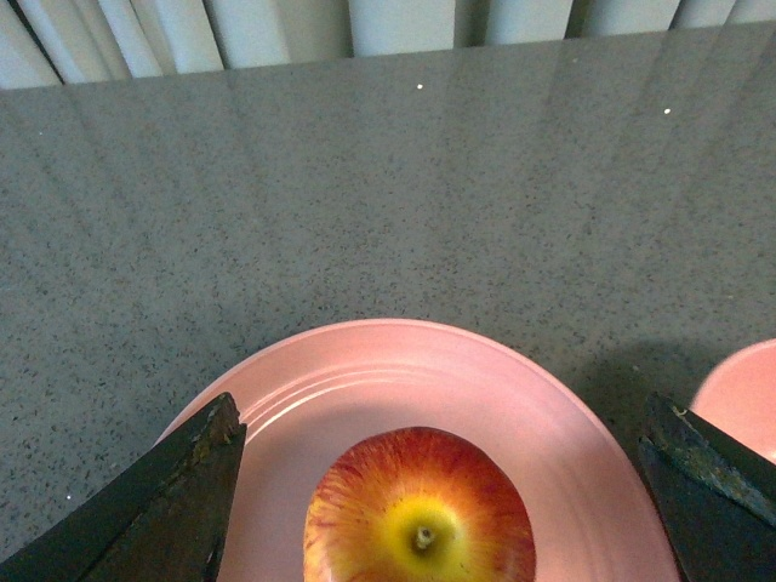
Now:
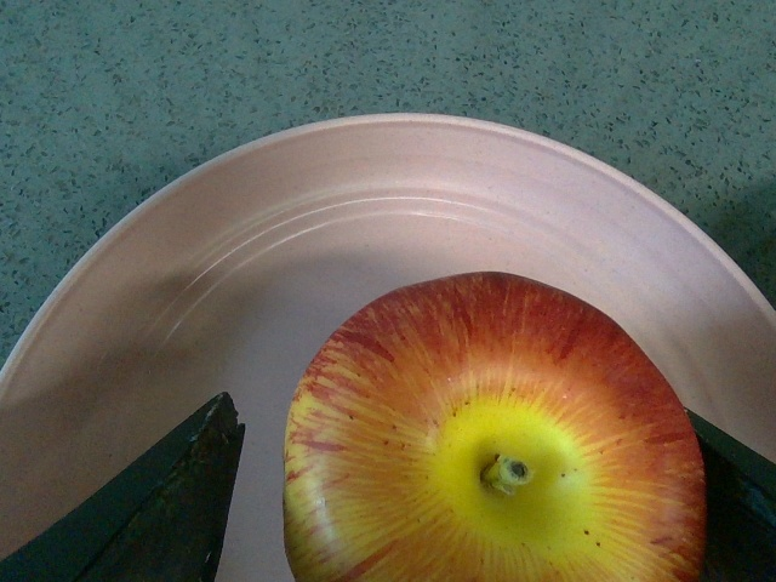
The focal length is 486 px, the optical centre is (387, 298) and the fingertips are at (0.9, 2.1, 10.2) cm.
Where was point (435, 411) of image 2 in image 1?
[384, 503]
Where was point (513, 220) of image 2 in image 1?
[453, 384]
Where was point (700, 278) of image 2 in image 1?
[571, 420]
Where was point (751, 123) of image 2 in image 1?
[616, 304]
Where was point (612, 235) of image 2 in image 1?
[517, 392]
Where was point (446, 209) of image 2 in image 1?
[409, 378]
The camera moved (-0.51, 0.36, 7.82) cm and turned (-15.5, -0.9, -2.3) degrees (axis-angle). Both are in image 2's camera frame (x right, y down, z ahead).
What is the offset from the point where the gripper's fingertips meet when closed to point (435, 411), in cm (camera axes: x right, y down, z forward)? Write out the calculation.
Match in image 1: (384, 503)
Lens distortion: too large to triangulate
Depth by eye ≈ 7.2 cm
Right of the camera = (x - centre x) · depth / focal length = (435 - 387) · 7.2 / 486 = 0.7 cm
Down from the camera = (y - centre y) · depth / focal length = (411 - 298) · 7.2 / 486 = 1.7 cm
From the fingertips = (right, down, depth) - fingertips = (0.7, 1.7, 7.2) - (0.9, 2.1, 10.2) = (-0.2, -0.4, -3.0) cm
Would closing now pinch that exact spot? no
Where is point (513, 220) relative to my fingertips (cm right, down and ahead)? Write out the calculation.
Match in image 1: (453, 384)
Lens distortion: small
Corrected for the turn = (453, 384) rotated by (15.5, 0.9, 2.3) degrees = (459, 254)
Shift in x = 459 - 513 = -54 px
Pixels from centre = 459 - 387 = 72 px
Depth = (focal length · move right - pixels from centre · move ahead) / shift = (486 · (-0.51) - 72 · 7.82) / (-54) = (-247.86 - 563.04) / (-54) = -810.9 / (-54) = 15.0 cm
Right of the camera = (x - centre x) · depth / focal length = (513 - 387) · 15.0 / 486 = 3.9 cm
Down from the camera = (y - centre y) · depth / focal length = (220 - 298) · 15.0 / 486 = -2.4 cm
From the fingertips = (right, down, depth) - fingertips = (3.9, -2.4, 15.0) - (0.9, 2.1, 10.2) = (3.0, -4.5, 4.8) cm
Would closing now pinch that exact spot? no
